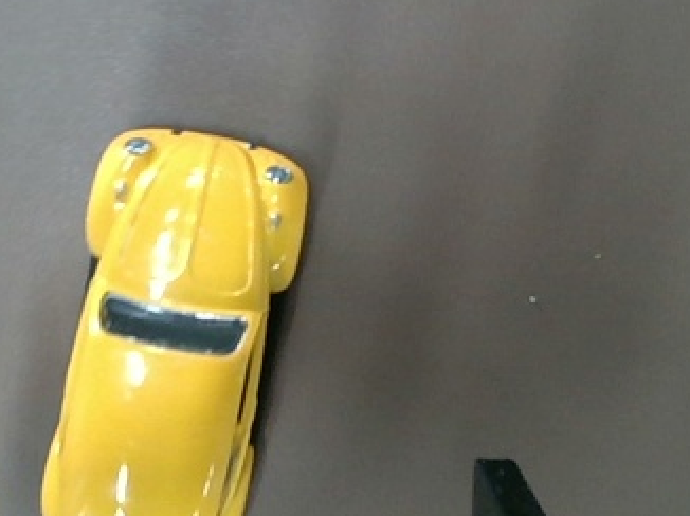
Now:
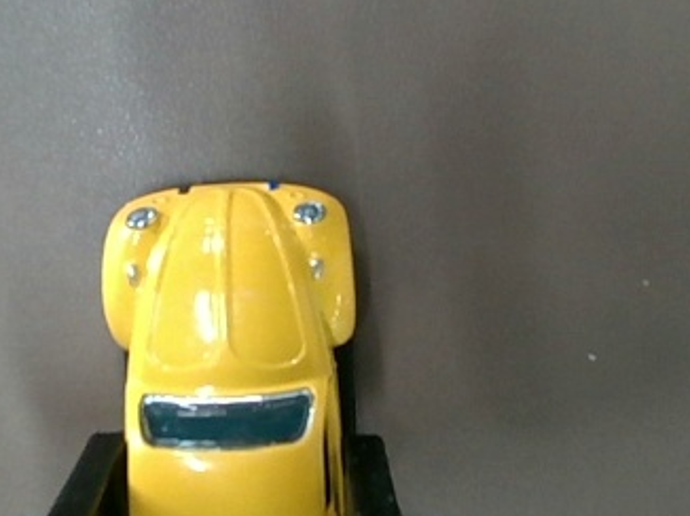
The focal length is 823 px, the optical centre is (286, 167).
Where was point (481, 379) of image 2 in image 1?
[439, 286]
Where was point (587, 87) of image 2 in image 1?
[615, 89]
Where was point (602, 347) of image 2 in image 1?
[542, 298]
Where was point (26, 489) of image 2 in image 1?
[34, 231]
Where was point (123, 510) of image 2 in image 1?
on the gripper
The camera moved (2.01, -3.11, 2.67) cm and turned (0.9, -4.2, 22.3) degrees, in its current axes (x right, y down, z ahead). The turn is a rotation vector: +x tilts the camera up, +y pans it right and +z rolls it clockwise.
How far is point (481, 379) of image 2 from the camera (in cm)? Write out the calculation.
Match in image 1: (439, 286)
Lens distortion: small
Corrected for the turn = (439, 286) rotated by (-0.9, 4.2, -22.3) degrees = (538, 221)
Shift in y = 221 - 379 = -158 px
Pixels from centre = 221 - 167 = 54 px
Depth = (focal length * move down - pixels from centre * move ahead) / shift = (823 * (-3.11) - 54 * 2.67) / (-158) = (-2559.53 - 144.18) / (-158) = -2703.71 / (-158) = 17.1 cm
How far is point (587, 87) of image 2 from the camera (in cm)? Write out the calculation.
Match in image 1: (615, 89)
Lens distortion: small
Corrected for the turn = (615, 89) rotated by (-0.9, 4.2, -22.3) degrees = (631, -35)
Shift in y = -35 - 87 = -122 px
Pixels from centre = -35 - 167 = -202 px
Depth = (focal length * move down - pixels from centre * move ahead) / shift = (823 * (-3.11) - (-202) * 2.67) / (-122) = (-2559.53 - (-539.34)) / (-122) = -2020.19 / (-122) = 16.6 cm
